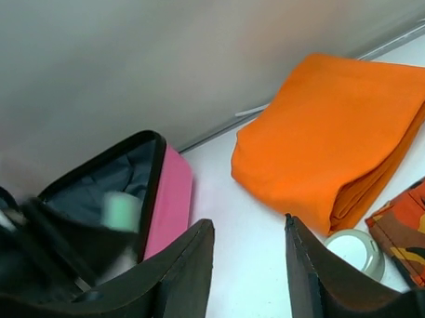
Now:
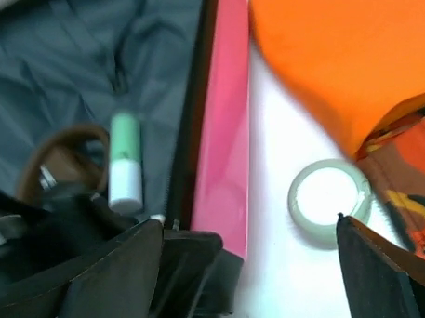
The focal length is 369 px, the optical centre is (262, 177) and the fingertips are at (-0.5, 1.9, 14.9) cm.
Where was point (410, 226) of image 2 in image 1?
[411, 272]
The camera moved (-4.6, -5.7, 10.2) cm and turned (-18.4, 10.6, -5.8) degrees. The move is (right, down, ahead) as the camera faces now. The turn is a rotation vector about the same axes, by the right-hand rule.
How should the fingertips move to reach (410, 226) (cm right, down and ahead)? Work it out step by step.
Match in image 1: (411, 272)
Lens distortion: small
With the camera's turn undone = (411, 272) rotated by (18.4, -10.6, 5.8) degrees = (329, 160)
Shift in x = 329 - 410 = -81 px
Pixels from centre = 329 - 262 = 67 px
Depth = (focal length * move right - pixels from centre * move ahead) / shift = (369 * (-4.6) - 67 * 10.2) / (-81) = (-1697.4 - 683.4) / (-81) = -2380.8 / (-81) = 29.4 cm
Right of the camera = (x - centre x) * depth / focal length = (410 - 262) * 29.4 / 369 = 11.8 cm
Down from the camera = (y - centre y) * depth / focal length = (226 - 177) * 29.4 / 369 = 3.9 cm
From the fingertips = (right, down, depth) - fingertips = (11.8, 3.9, 29.4) - (-0.5, 1.9, 14.9) = (12.3, 2.0, 14.5) cm
Would the fingertips close on that exact spot? no
